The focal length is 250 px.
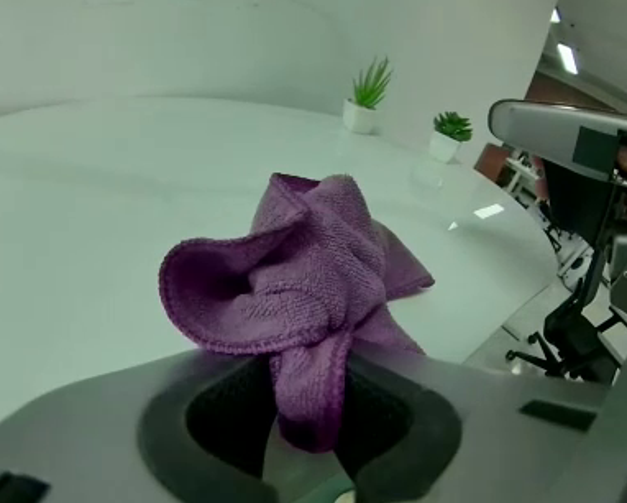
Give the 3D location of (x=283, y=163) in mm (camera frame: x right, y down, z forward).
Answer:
(-32, -95, 253)

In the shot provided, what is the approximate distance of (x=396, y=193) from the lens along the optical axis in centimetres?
26.8

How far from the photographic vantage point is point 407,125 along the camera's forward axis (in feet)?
2.329

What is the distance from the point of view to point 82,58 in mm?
221

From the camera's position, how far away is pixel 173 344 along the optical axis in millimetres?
104

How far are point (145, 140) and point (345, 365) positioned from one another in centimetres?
29.3

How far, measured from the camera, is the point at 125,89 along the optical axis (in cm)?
29.7

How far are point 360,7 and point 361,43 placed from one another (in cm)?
8.2

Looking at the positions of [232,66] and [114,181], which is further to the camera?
[232,66]

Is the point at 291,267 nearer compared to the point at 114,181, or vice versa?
the point at 291,267

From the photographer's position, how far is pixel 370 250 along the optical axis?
11.7 cm

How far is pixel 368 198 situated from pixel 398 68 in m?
0.546

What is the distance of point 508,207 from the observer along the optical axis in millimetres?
345

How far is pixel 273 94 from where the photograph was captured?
1.465 ft

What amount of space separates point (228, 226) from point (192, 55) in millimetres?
383

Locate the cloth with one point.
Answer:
(296, 290)

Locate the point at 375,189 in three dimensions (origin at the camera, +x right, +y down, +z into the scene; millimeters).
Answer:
(68, -66, 260)

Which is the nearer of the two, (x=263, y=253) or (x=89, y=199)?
(x=263, y=253)
